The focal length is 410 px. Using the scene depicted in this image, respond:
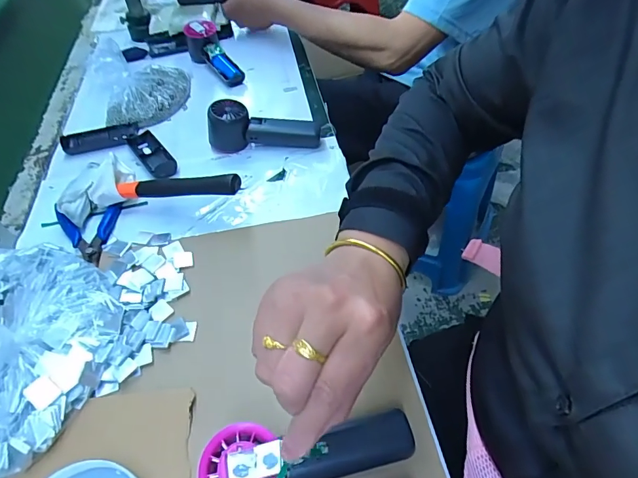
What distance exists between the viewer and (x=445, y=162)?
0.355 meters

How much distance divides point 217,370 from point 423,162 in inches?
10.47

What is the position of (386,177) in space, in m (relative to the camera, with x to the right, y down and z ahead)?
(0.054, -0.050, 0.332)

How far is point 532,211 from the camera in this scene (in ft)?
0.785

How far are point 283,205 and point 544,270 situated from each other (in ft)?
1.106

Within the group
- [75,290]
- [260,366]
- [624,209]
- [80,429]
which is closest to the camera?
[624,209]

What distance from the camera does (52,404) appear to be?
0.345 meters

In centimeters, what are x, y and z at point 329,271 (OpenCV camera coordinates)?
(0.6, 2.1, 26.1)

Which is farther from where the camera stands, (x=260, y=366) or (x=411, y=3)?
(x=411, y=3)

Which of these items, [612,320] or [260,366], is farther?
[260,366]

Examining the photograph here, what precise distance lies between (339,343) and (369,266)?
7.1 centimetres

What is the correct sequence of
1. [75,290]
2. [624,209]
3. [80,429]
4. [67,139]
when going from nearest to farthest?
[624,209] → [80,429] → [75,290] → [67,139]

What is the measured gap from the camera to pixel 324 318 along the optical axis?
0.741ft

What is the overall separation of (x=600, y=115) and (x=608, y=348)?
0.386 feet

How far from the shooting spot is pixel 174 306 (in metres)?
0.424

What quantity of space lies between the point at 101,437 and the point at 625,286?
390mm

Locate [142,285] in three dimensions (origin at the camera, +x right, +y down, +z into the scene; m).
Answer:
(-0.188, 0.049, 0.438)

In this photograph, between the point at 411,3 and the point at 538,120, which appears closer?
the point at 538,120

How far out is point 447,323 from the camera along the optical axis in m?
1.207

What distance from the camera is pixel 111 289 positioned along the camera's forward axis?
1.419ft

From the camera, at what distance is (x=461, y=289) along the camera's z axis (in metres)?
1.251

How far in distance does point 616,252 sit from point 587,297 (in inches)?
1.03

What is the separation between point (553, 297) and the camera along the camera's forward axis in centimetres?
22.3
